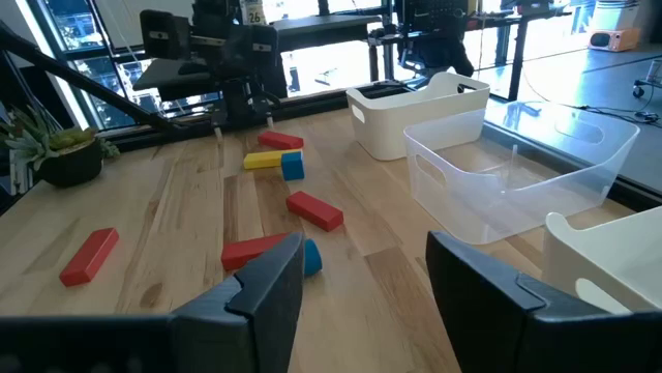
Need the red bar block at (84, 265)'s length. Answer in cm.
~7.8 cm

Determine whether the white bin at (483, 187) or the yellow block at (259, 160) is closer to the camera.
the white bin

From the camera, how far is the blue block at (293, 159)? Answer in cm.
~47.3 cm

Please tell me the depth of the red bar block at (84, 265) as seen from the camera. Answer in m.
~0.337 m

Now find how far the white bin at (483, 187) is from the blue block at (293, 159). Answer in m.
~0.268 m

